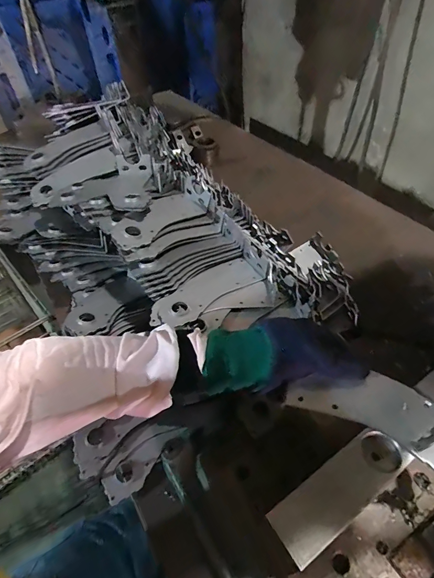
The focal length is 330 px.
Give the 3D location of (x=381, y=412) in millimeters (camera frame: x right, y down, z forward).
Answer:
(146, 110, 294)

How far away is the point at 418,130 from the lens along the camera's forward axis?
3.633ft

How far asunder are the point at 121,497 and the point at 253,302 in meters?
0.30

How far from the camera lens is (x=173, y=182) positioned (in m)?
0.58

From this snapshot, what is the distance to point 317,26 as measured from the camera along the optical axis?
1280 mm

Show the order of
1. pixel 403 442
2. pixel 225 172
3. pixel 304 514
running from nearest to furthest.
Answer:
1. pixel 304 514
2. pixel 403 442
3. pixel 225 172

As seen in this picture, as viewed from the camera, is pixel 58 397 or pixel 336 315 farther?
pixel 336 315

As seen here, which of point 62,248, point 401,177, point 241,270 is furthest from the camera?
point 401,177

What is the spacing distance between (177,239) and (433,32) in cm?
104.0

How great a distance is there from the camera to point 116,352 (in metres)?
0.31

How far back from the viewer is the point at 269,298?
1.556 ft

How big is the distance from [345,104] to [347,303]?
105.1cm

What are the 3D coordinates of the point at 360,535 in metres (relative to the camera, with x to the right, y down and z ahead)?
(0.138, 0.237, 0.315)

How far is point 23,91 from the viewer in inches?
49.83

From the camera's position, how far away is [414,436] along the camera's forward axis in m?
0.28

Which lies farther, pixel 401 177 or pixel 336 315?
pixel 401 177

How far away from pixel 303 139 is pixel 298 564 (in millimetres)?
1577

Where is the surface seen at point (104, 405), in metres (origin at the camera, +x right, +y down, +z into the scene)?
(-0.111, 0.115, 0.324)

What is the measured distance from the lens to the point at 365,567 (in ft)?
0.98

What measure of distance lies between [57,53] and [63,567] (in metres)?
1.55

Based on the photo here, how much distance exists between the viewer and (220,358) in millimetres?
308

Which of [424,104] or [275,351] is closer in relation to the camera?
[275,351]

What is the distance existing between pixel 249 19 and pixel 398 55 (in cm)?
78.8
